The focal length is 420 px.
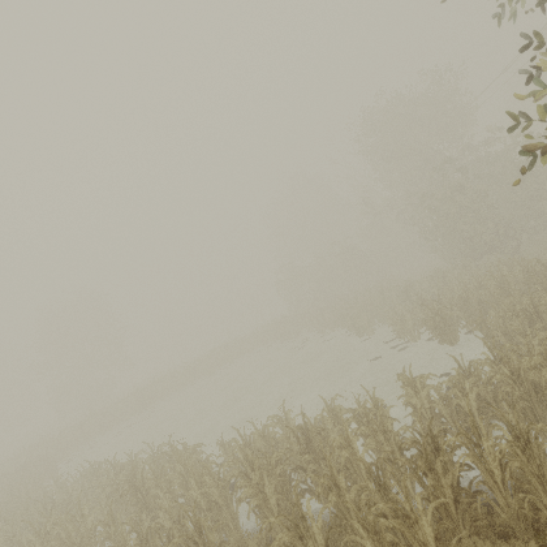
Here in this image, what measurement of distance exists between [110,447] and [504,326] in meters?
25.6

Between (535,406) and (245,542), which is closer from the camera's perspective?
(535,406)

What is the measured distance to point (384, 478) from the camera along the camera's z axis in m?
6.24

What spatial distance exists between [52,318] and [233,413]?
111 feet

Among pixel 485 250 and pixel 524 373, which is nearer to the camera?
pixel 524 373

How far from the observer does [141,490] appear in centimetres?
1143

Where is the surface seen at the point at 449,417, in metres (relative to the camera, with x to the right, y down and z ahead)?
(3.88, 3.17, 9.12)

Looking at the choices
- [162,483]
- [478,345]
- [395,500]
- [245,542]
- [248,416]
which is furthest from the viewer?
[248,416]

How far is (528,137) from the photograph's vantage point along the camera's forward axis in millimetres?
4076

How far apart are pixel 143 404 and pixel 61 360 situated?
17194 millimetres

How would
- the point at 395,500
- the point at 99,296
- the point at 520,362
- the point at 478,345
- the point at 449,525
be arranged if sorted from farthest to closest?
1. the point at 99,296
2. the point at 478,345
3. the point at 520,362
4. the point at 395,500
5. the point at 449,525

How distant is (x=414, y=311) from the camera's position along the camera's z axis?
755 inches

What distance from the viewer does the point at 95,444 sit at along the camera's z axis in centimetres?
3075

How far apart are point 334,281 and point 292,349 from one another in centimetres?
1091

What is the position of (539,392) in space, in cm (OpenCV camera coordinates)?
(533, 239, 826)

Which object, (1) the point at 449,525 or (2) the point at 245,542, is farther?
(2) the point at 245,542

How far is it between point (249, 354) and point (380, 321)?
17808mm

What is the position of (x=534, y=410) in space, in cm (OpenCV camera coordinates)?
(497, 261, 786)
